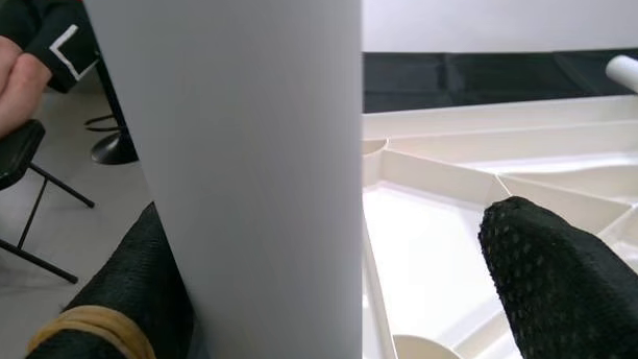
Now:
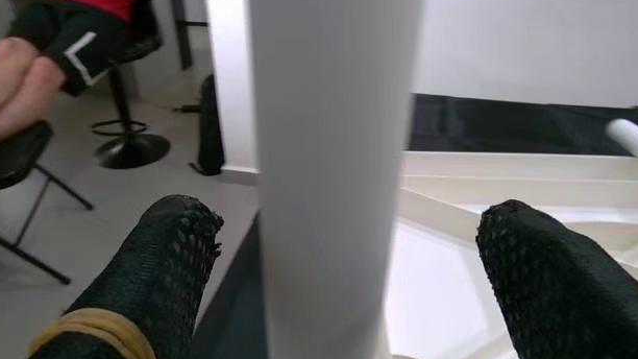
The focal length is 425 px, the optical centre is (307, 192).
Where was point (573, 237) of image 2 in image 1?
on the gripper
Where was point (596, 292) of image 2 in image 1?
on the gripper
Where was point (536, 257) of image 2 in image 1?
on the gripper
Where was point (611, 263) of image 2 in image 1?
on the gripper
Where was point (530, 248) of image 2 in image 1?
on the gripper
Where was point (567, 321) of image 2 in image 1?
on the gripper
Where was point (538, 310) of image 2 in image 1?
on the gripper
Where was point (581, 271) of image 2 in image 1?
on the gripper
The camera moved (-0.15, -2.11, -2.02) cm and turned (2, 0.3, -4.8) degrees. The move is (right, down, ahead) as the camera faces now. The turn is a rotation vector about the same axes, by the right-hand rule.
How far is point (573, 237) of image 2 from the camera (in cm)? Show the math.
Match in image 1: it moves with the camera, so can't triangulate
Estimated depth ≈ 7.8 cm
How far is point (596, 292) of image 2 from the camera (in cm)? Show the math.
Match in image 1: it moves with the camera, so can't triangulate
Estimated depth ≈ 6.6 cm
